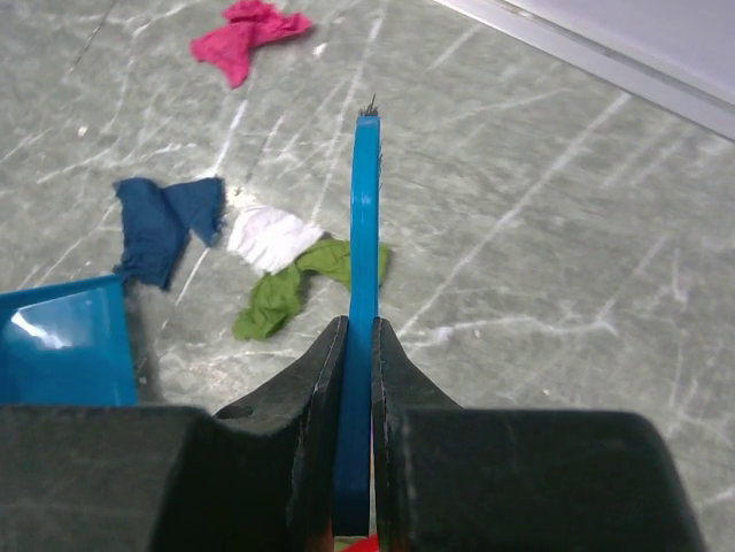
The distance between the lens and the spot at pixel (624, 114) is 40.4 cm.
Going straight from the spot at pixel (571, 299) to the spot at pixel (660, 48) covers 24.4 cm.
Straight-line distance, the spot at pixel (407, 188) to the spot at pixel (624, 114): 20.6 cm.
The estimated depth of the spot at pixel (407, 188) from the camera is 41.6 cm.
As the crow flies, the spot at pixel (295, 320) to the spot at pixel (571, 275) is 24.9 cm.
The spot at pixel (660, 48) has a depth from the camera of 40.7 cm.
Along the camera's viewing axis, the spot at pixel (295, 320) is 41.5 cm out.
